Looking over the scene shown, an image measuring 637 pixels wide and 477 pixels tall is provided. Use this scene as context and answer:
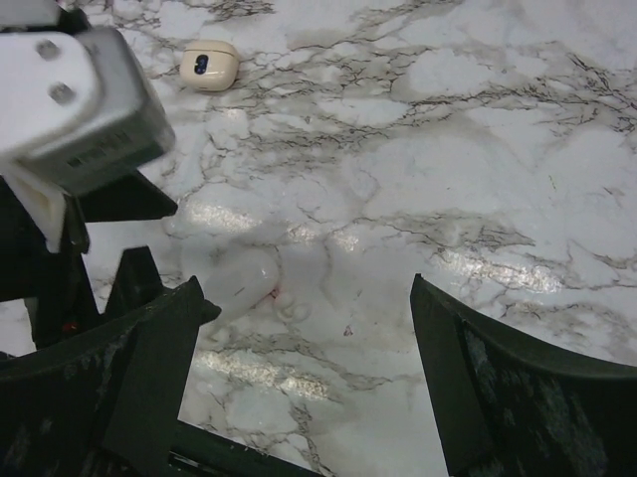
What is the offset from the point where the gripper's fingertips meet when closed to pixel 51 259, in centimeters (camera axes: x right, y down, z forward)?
(-10.0, -1.2, 0.3)

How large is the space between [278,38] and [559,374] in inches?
14.77

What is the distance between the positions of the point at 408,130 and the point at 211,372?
0.847ft

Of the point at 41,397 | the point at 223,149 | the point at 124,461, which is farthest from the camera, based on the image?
the point at 223,149

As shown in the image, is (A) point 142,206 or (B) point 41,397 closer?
(B) point 41,397

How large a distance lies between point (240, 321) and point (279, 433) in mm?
93

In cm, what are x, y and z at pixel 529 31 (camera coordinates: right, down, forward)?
(16.9, -17.0, 31.4)

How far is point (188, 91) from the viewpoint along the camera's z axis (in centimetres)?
37.3

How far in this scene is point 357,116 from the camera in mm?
333

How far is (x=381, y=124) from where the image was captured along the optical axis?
1.074 feet

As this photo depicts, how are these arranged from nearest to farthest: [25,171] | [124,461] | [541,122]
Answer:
[124,461]
[25,171]
[541,122]

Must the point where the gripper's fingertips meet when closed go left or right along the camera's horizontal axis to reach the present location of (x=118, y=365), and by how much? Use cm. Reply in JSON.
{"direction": "left", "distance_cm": 4.1}

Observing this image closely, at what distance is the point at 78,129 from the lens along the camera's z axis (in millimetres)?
112

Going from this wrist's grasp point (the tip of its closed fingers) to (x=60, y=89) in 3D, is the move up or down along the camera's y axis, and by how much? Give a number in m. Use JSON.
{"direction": "up", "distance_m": 0.062}

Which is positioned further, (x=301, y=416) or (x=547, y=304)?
(x=301, y=416)

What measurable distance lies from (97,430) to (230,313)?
24.7 cm

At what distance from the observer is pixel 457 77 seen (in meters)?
0.32

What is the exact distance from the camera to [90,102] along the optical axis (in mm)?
109

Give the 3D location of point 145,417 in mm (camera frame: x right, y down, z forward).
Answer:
(-47, 48, 104)

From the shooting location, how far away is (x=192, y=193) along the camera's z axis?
35.4cm

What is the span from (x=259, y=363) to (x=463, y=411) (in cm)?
24.1

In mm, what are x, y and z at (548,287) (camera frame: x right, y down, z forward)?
(165, 34, 281)

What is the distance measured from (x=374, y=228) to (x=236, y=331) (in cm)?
14.2

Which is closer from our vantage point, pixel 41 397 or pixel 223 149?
pixel 41 397

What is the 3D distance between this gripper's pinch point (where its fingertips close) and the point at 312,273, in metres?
0.17

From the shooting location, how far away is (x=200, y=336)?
33.0 centimetres

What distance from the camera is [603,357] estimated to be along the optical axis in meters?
0.27
